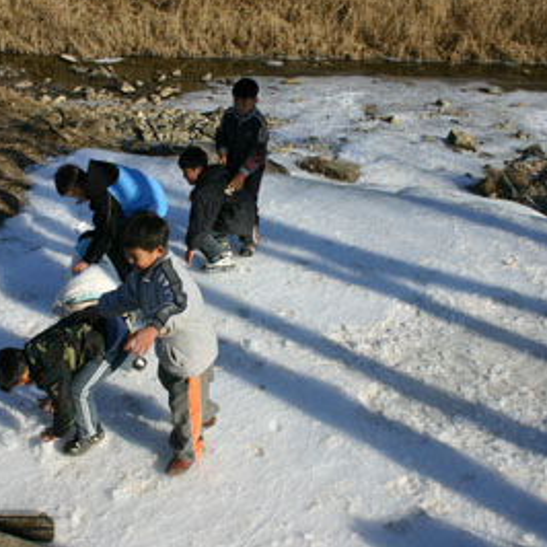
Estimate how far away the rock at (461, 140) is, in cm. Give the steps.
Edges: (445, 137), (477, 145)
Physical span ≈ 37.6 cm
Span in pixels = √((477 - 445)² + (145 - 137)²) = 33 px
Focal length ≈ 660 px
Distance from the camera = focal length · physical span / span in pixels = 660 · 37.6 / 33 = 752.0 cm
